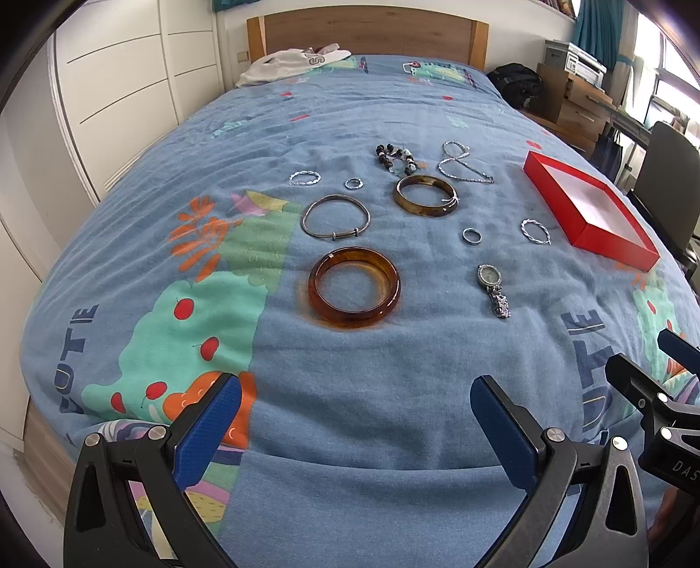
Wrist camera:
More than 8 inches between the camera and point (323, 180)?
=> Yep
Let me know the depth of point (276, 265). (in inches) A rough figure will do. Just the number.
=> 9
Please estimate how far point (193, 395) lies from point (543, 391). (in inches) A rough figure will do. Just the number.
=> 10
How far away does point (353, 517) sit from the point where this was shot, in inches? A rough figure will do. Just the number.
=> 5
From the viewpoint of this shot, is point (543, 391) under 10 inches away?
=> Yep
